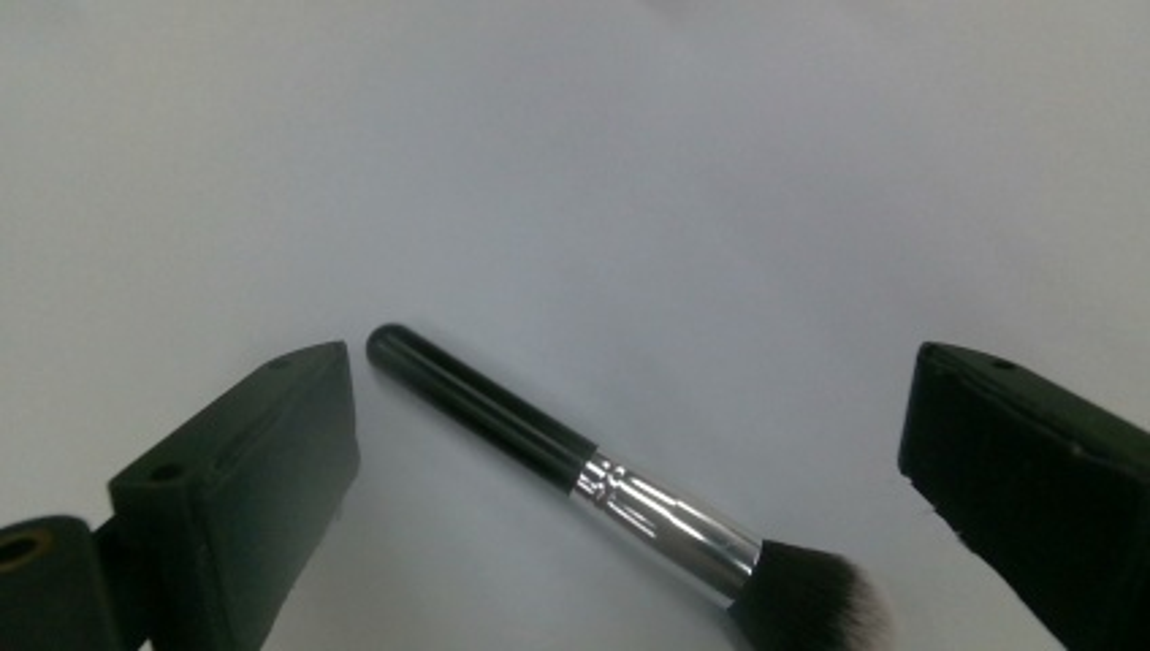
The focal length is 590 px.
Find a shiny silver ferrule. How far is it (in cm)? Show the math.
Pixel: (682, 530)
Edges: (587, 462), (747, 578)
Span in the image = sqrt((747 - 587)**2 + (578 - 462)**2) = 198 px
Real span ~ 5.1 cm
Depth = focal length * real span / span in the image = 590 * 5.1 / 198 = 15.2 cm
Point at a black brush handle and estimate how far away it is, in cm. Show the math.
Pixel: (522, 429)
Edges: (376, 333), (581, 470)
Span in the image = sqrt((581 - 376)**2 + (470 - 333)**2) = 247 px
Real span ~ 7.6 cm
Depth = focal length * real span / span in the image = 590 * 7.6 / 247 = 18.2 cm
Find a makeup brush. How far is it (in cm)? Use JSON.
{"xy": [801, 603], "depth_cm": 14.3}
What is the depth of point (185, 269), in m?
0.207
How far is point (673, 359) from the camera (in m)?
0.192
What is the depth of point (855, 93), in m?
0.234
